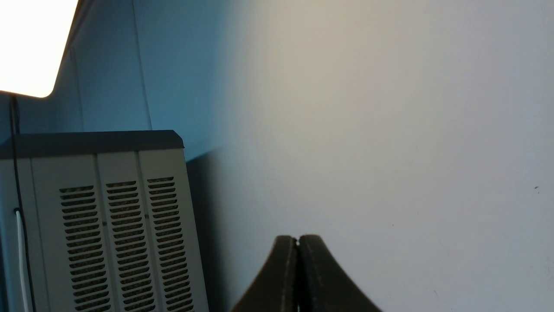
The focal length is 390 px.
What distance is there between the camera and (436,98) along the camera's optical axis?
1.999ft

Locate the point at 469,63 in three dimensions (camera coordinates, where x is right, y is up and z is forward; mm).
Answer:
(266, 145, 571)

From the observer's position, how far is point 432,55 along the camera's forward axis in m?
0.60

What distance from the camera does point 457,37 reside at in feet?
1.89

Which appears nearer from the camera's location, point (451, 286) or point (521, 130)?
point (521, 130)

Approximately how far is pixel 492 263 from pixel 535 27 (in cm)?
33.8

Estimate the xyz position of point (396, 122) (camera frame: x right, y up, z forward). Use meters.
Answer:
(0.186, 0.067, 0.658)

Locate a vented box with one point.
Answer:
(104,225)

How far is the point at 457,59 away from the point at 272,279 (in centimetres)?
58.0

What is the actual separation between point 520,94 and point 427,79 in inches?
5.12

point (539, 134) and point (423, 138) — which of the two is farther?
point (423, 138)

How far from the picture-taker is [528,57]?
52.1cm

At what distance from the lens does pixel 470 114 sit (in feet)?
1.91

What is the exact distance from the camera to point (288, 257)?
0.323ft

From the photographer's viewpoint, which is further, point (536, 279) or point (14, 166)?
point (14, 166)

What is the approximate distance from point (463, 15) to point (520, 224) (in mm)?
309

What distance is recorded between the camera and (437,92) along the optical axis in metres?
0.61

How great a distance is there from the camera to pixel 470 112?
582 mm
